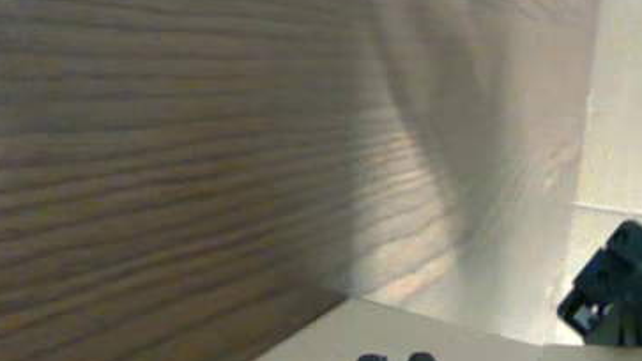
Question: depth of the point at x=11, y=245
(A) 10.4 inches (B) 5.8 inches
Answer: B

Question: I'm wondering how far the point at x=409, y=253 is from the point at x=322, y=126.
(A) 5.3 inches (B) 3.5 inches (C) 8.1 inches
Answer: A

Question: What distance separates the point at x=11, y=245 from the point at x=177, y=250?
(A) 1.0 inches (B) 2.1 inches
Answer: B

